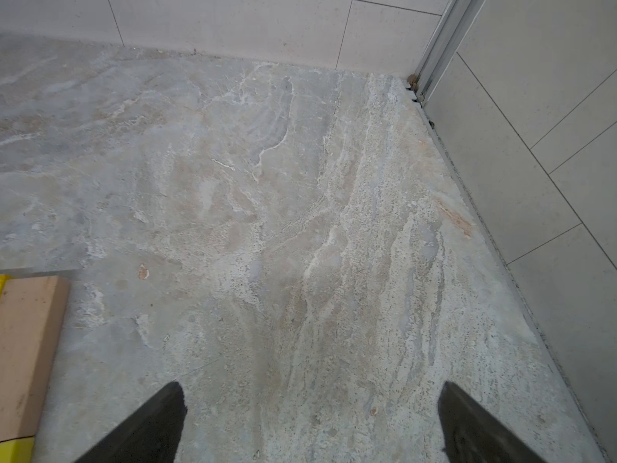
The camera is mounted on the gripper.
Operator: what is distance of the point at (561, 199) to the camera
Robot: 25.5 cm
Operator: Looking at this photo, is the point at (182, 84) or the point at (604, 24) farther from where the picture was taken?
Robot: The point at (182, 84)
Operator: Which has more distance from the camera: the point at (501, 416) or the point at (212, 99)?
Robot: The point at (212, 99)
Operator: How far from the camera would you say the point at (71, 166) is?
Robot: 24.7 cm
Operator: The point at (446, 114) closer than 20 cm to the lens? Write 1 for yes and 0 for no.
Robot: 0
